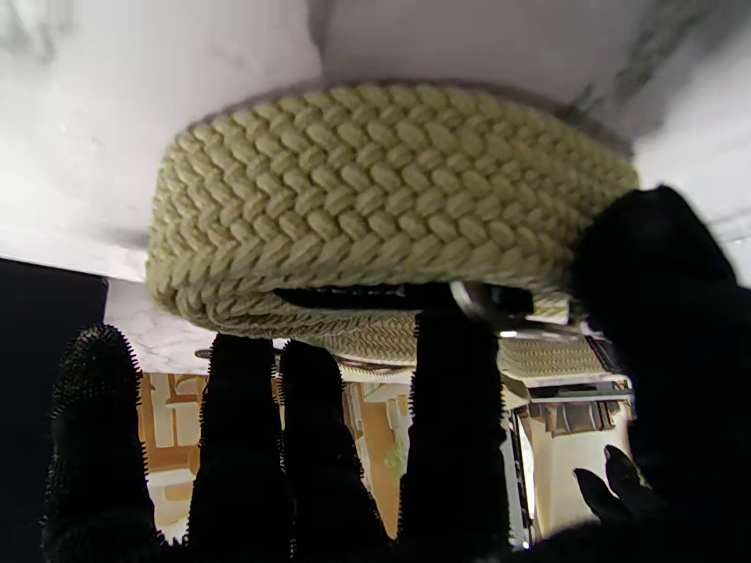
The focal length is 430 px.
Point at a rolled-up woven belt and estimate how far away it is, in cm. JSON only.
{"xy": [368, 184], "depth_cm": 6.8}
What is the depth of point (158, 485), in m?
0.574
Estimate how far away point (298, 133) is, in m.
0.070
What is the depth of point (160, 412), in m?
0.611
